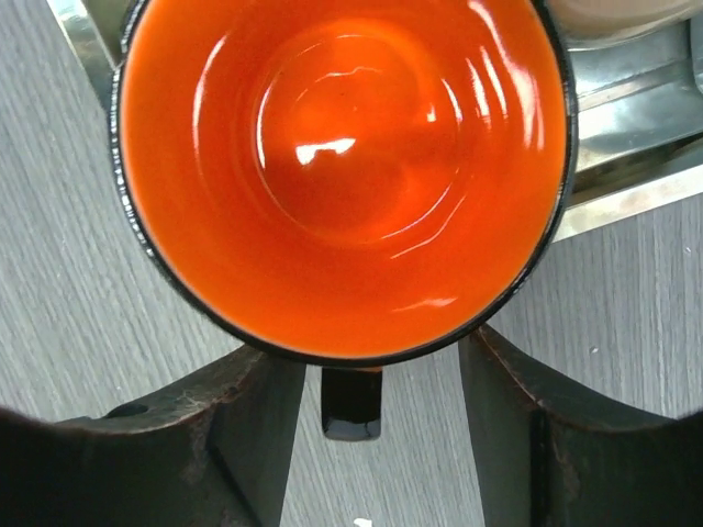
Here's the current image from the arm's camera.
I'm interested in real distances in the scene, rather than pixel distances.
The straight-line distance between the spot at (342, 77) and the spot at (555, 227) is 63 millimeters.
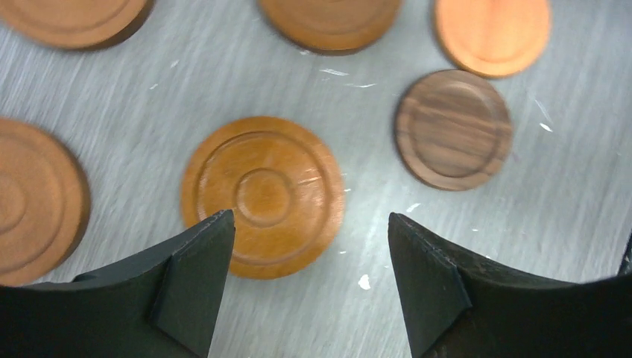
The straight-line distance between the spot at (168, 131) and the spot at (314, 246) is 128 millimeters.
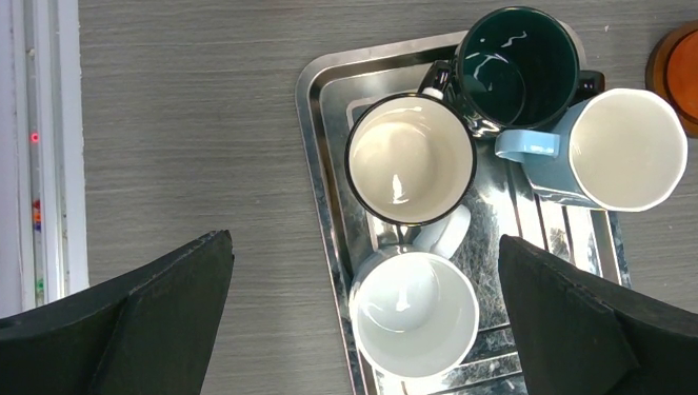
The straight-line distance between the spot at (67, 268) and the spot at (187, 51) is 216 millimeters.
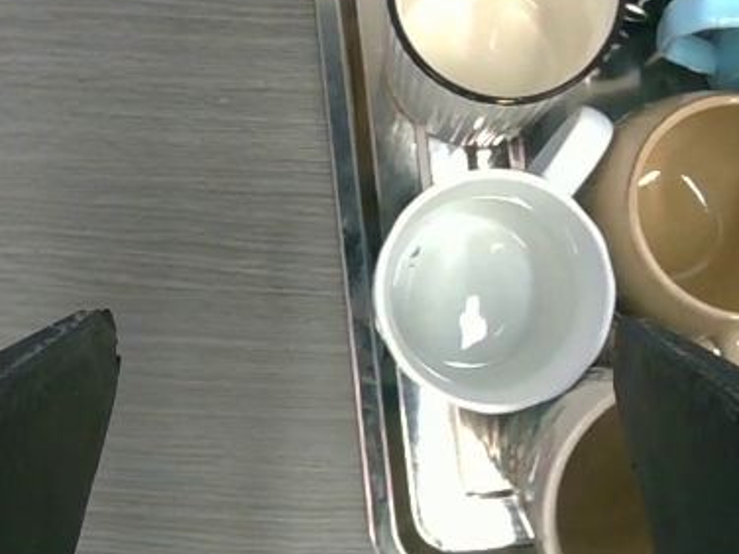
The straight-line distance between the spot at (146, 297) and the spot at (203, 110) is 92 millimeters.
